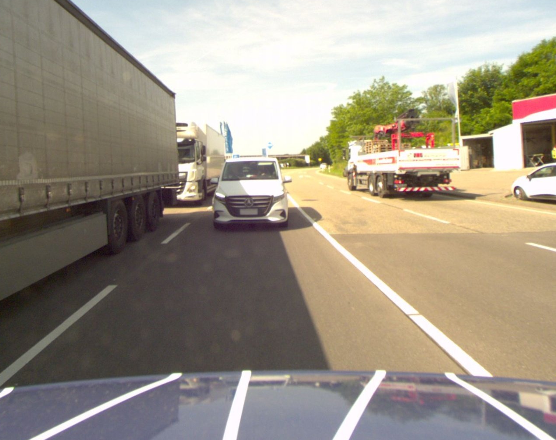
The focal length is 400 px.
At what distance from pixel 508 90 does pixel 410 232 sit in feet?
120

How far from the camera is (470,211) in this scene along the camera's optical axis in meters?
14.1

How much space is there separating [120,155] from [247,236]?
12.5 ft

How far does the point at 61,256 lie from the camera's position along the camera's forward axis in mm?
5068

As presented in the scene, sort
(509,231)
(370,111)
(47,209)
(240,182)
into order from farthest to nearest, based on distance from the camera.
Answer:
(370,111)
(240,182)
(509,231)
(47,209)

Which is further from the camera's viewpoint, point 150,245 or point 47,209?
point 150,245

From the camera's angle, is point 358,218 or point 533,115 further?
point 533,115

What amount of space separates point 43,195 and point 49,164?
1.34ft

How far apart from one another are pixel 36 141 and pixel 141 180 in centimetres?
426

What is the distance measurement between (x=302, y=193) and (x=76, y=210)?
18.9 metres

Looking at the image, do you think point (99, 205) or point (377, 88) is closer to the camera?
point (99, 205)

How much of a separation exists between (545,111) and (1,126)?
31653 mm

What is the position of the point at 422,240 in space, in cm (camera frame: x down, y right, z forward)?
(39, 307, 903)

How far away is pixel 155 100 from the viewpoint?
998cm

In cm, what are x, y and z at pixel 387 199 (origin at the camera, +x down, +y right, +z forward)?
(-106, 502, 1915)

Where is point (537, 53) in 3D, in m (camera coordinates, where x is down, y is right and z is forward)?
(-14.63, 22.50, 35.22)

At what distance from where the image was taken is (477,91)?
41.6 m

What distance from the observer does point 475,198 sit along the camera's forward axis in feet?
57.0

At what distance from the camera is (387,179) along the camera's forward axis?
1841 centimetres

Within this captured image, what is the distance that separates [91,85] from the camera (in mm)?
5886

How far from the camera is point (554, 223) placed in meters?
11.2

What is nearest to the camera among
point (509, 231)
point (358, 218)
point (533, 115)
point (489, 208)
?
point (509, 231)

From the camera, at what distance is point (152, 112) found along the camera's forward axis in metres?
9.67
